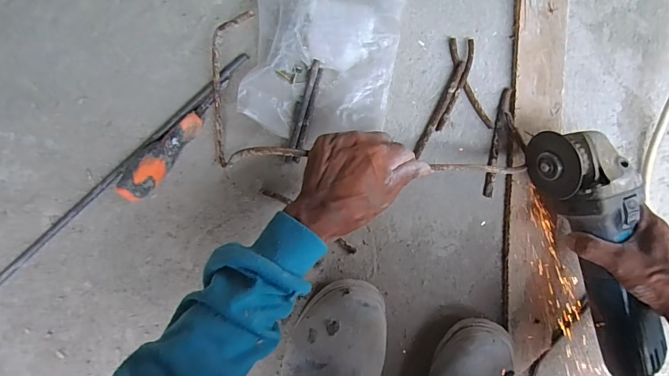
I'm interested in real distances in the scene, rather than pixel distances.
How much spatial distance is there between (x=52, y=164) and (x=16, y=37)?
5.53 inches

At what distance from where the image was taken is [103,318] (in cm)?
47.4

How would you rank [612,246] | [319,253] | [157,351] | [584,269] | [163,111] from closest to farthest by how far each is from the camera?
[157,351] → [319,253] → [612,246] → [584,269] → [163,111]

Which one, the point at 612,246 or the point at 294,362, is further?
the point at 294,362

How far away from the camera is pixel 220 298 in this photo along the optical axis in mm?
301

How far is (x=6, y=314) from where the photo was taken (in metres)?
0.469

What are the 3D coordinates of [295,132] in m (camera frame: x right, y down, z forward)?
(-0.044, -0.064, 0.461)

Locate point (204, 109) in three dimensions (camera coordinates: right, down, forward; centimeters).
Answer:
(-14.2, -8.8, 45.3)

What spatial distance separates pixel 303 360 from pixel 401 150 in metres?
0.252

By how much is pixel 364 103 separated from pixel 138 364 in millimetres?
324

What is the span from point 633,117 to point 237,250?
1.593 ft

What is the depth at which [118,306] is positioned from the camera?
47.5 cm

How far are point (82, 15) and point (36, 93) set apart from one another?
0.322 feet

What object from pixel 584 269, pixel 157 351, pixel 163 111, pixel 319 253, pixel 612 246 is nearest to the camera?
pixel 157 351

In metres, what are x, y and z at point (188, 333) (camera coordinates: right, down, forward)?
(-0.101, 0.101, 0.291)

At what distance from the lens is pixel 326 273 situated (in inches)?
18.70

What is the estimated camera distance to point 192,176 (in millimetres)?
467

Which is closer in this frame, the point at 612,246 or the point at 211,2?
the point at 612,246

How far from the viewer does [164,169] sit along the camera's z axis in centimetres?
44.4

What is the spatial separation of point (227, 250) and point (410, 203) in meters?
0.229

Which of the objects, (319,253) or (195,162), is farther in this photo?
(195,162)

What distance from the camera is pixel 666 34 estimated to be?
46.0 centimetres

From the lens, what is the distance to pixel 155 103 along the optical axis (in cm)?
45.8
